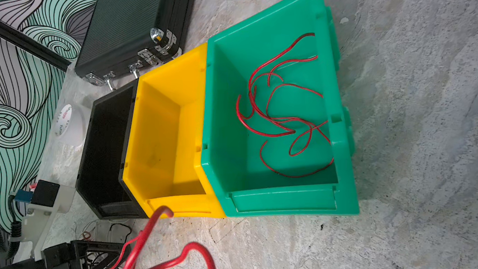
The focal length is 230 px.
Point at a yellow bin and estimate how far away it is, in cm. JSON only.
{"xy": [164, 177], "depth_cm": 32.7}
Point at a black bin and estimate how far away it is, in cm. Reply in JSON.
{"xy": [113, 203], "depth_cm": 34.3}
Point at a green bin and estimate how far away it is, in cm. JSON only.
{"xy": [254, 192], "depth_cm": 21.5}
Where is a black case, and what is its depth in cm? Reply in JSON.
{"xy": [141, 16], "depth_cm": 41.4}
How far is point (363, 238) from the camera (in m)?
0.20
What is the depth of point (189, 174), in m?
0.33
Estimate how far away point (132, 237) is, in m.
0.36
